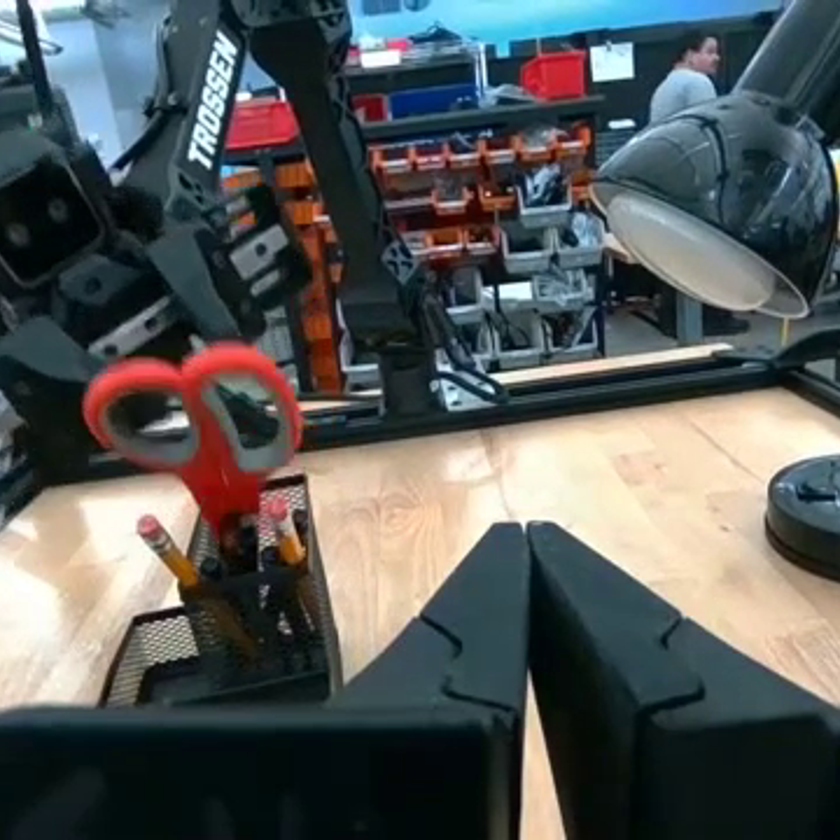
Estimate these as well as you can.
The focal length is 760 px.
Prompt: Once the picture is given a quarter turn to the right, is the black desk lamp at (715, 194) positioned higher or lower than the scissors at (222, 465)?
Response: lower

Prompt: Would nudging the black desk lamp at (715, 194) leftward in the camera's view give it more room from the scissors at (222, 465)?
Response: no

